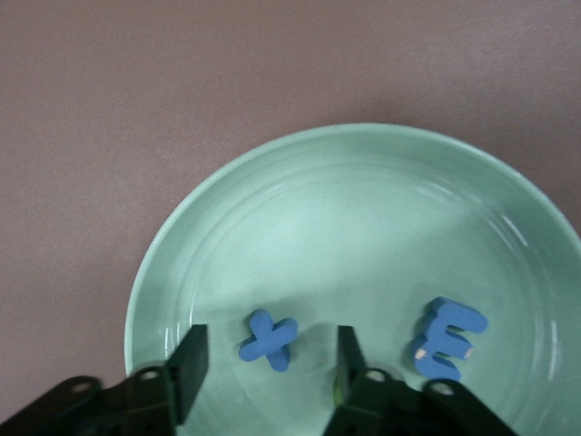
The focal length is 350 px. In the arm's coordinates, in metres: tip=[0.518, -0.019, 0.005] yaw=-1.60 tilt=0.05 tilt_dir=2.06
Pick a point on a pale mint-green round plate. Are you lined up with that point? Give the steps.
Pale mint-green round plate: at (363, 182)
Where the gripper would land: (271, 355)
Gap right in the picture ≈ 0.043 m
Gap up in the picture ≈ 0.079 m
Picture right, in the arm's axes = (cos(yaw), sin(yaw)) = (cos(-1.60), sin(-1.60)) = (-0.029, -1.000)
Picture up, in the arm's axes = (-sin(yaw), cos(yaw)) = (1.000, -0.029)
Move = gap right · picture right + gap up · picture up = 0.043 · (-0.029, -1.000) + 0.079 · (1.000, -0.029) = (0.078, -0.045) m
Goal = tip + move = (0.518, -0.019) + (0.078, -0.045) = (0.596, -0.064) m
Length of the move = √(0.078² + (-0.045)²) = 0.090 m
Lined up (within 0.02 m)? 0.090 ≥ 0.02, so no
